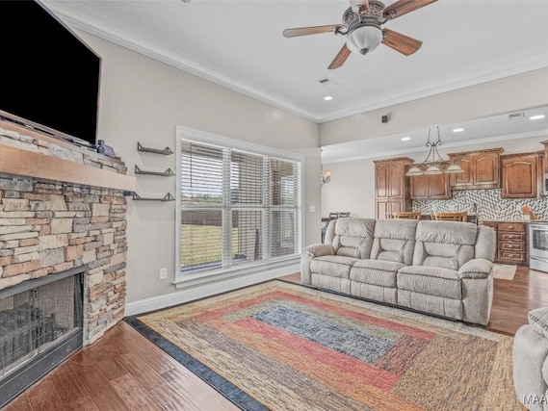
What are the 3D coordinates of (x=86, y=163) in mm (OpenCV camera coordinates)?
(-1498, -338, 2330)

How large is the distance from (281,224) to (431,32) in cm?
331

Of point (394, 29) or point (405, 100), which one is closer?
point (394, 29)

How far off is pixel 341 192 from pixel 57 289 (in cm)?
804

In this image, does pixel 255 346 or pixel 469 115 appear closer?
pixel 255 346

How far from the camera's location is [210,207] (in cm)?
388

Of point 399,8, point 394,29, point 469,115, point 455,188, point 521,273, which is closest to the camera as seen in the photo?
point 399,8

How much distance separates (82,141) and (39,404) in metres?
1.83

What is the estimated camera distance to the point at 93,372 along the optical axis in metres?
2.06

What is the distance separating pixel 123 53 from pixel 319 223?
4093 millimetres

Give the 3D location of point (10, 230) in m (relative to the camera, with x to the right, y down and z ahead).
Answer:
(-1.58, 0.15, 1.75)

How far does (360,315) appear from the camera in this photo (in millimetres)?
3124

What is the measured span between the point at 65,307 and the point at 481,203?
313 inches

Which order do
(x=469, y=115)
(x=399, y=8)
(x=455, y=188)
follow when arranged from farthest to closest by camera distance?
(x=455, y=188) → (x=469, y=115) → (x=399, y=8)

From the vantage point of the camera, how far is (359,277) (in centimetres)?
360

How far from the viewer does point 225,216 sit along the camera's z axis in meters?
4.07

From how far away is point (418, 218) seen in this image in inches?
226

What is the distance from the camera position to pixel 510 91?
3.63 meters

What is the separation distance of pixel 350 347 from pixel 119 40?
3666 mm

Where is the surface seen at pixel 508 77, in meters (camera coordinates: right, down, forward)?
(2.97, -1.62, 3.63)

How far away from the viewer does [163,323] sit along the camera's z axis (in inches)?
113

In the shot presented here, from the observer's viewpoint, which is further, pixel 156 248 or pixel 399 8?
pixel 156 248

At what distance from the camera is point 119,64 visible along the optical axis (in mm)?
3025
